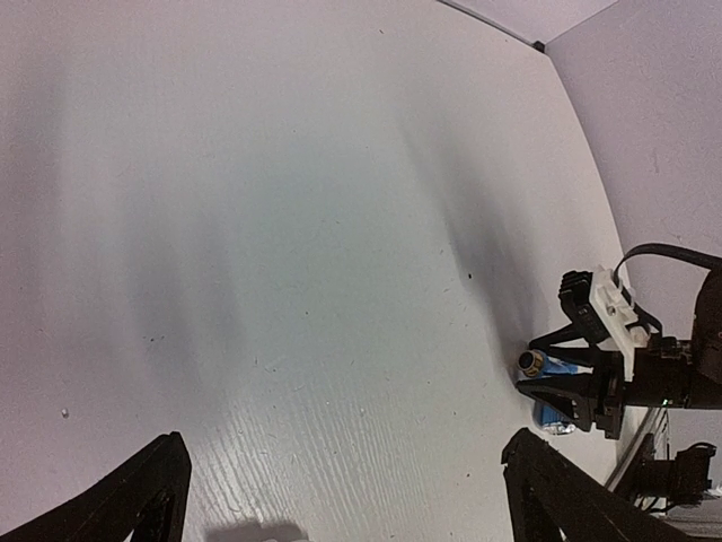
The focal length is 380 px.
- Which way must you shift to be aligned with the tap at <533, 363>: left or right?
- Should be right.
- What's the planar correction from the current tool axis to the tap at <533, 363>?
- Move the gripper 16.6 cm right and 13.2 cm down.
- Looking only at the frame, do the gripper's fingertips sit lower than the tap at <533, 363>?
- Yes.
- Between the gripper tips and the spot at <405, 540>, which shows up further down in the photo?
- In the photo, the spot at <405, 540> appears further down.
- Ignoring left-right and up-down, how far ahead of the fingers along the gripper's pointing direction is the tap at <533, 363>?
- 18.8 cm.
